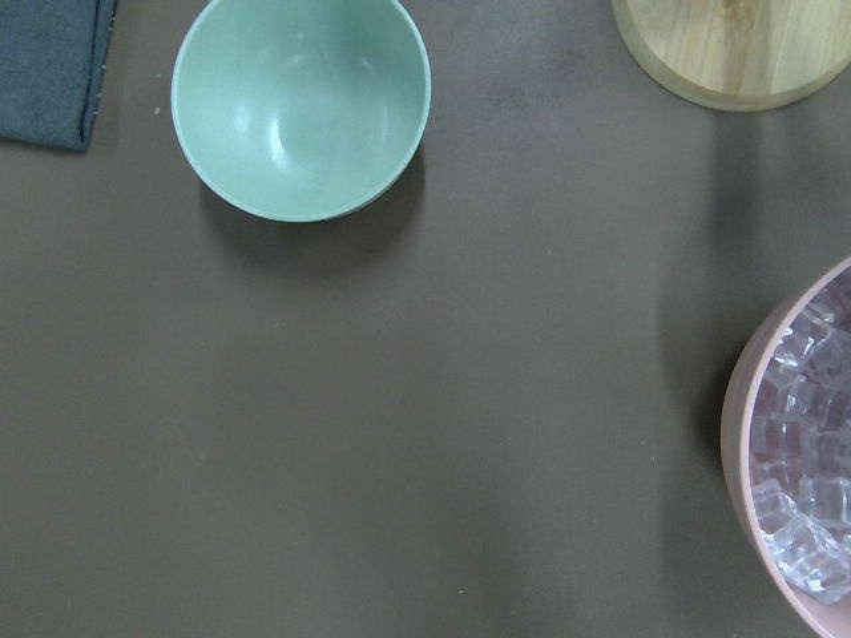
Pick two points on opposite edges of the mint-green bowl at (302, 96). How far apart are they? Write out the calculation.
Real size ≈ 13.2 cm
Edge pixels: (172, 110), (427, 110)
Size in the image = 427 − 172 = 255 px
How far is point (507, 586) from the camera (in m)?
0.355
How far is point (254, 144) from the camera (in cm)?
35.9
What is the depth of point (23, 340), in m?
0.378
